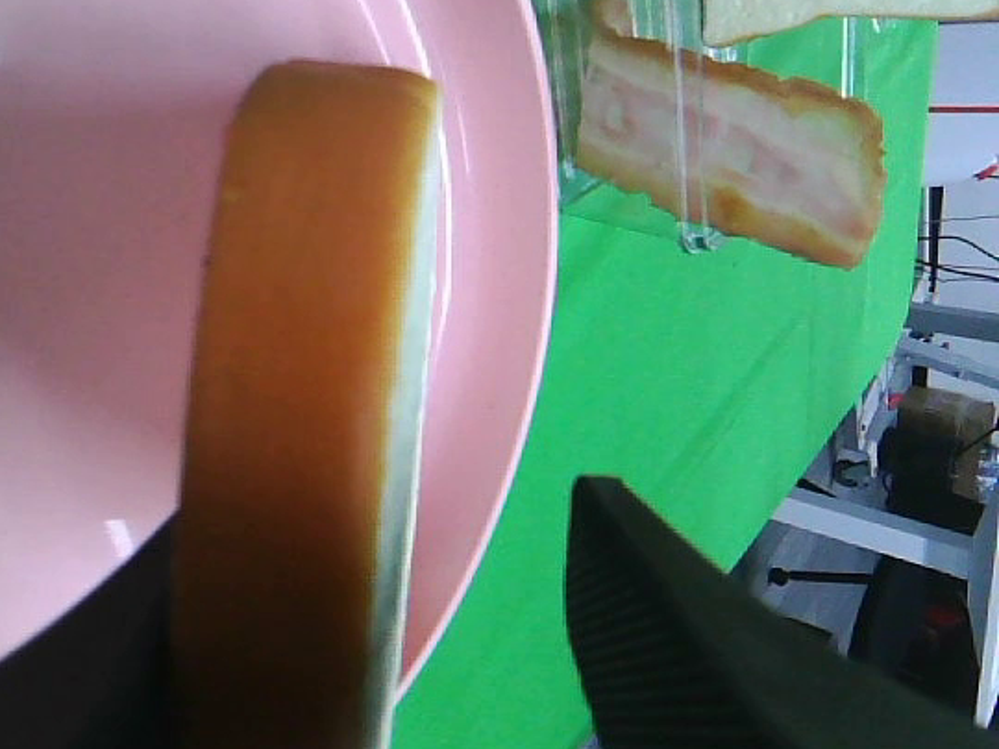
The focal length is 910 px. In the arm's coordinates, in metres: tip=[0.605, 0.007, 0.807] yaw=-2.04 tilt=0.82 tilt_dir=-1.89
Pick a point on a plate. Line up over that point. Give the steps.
Plate: at (34, 67)
Where the gripper would land: (111, 404)
Gap right in the image ≈ -0.009 m
Gap up in the image ≈ 0.059 m
Image right, in the arm's axes = (cos(yaw), sin(yaw)) = (cos(-2.04), sin(-2.04)) = (-0.452, -0.892)
Image up, in the arm's axes = (-sin(yaw), cos(yaw)) = (0.892, -0.452)
Move = gap right × image right + gap up × image up = -0.009 × (-0.452, -0.892) + 0.059 × (0.892, -0.452) = (0.057, -0.019) m
Goal = tip + move = (0.605, 0.007) + (0.057, -0.019) = (0.662, -0.012) m
Length of the move = √(0.057² + (-0.019)²) = 0.060 m
Lined up to begin with (within 0.02 m)? 0.060 ≥ 0.02, so no
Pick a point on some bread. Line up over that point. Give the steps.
Bread: at (306, 387)
Where the gripper would land: (111, 404)
Gap right in the image ≈ -0.036 m (measured in the arm's xy plane; from this camera angle, the point appears right of the landing spot)
Gap up in the image ≈ 0.036 m
Image right, in the arm's axes = (cos(yaw), sin(yaw)) = (cos(-2.04), sin(-2.04)) = (-0.452, -0.892)
Image up, in the arm's axes = (-sin(yaw), cos(yaw)) = (0.892, -0.452)
Move = gap right × image right + gap up × image up = -0.036 × (-0.452, -0.892) + 0.036 × (0.892, -0.452) = (0.048, 0.016) m
Goal = tip + move = (0.605, 0.007) + (0.048, 0.016) = (0.653, 0.023) m
Length of the move = √(0.048² + 0.016²) = 0.051 m
Lined up to begin with (within 0.02 m)? 0.051 ≥ 0.02, so no
